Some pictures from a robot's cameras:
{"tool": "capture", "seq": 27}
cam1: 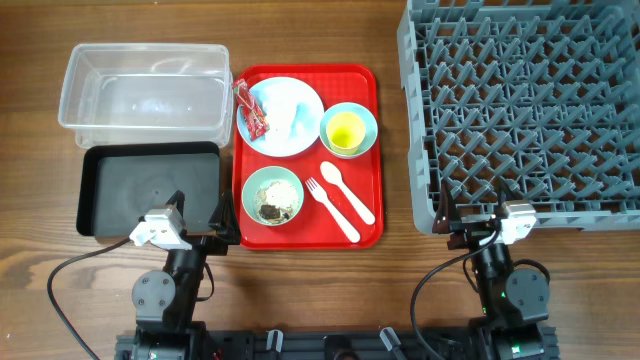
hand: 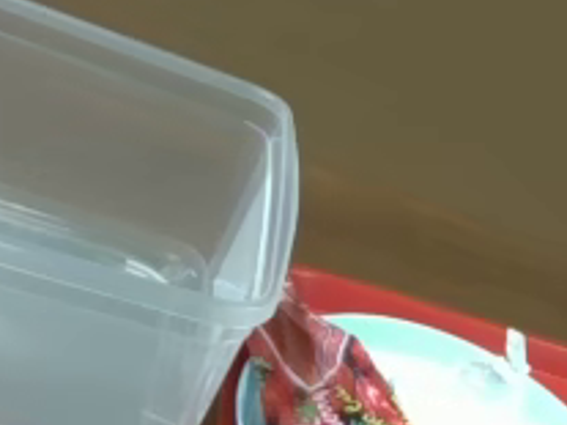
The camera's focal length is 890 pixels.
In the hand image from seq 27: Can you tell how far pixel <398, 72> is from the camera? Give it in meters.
0.604 m
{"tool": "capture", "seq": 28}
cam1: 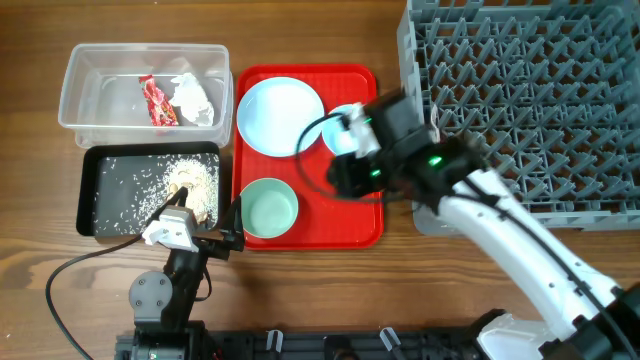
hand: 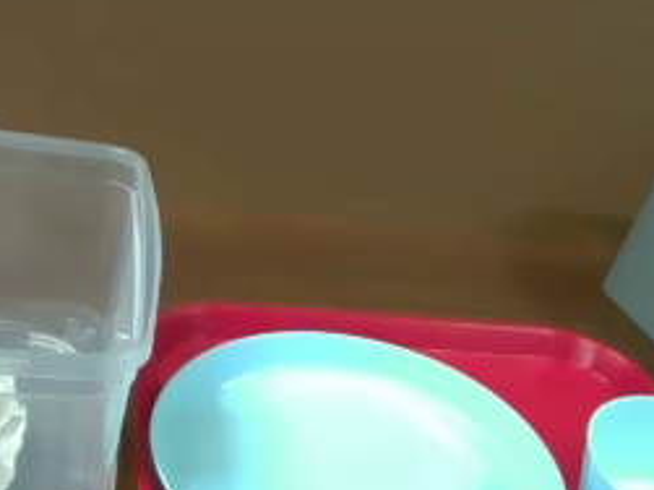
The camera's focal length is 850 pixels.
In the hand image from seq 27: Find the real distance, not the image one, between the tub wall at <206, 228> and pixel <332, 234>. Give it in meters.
0.129 m
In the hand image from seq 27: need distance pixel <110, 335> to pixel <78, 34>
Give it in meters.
0.180 m
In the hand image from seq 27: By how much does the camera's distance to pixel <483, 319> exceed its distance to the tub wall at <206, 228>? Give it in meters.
0.083 m
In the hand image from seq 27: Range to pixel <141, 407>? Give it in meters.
0.285 m
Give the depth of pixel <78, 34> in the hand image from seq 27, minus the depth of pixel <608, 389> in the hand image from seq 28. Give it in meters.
-0.098 m
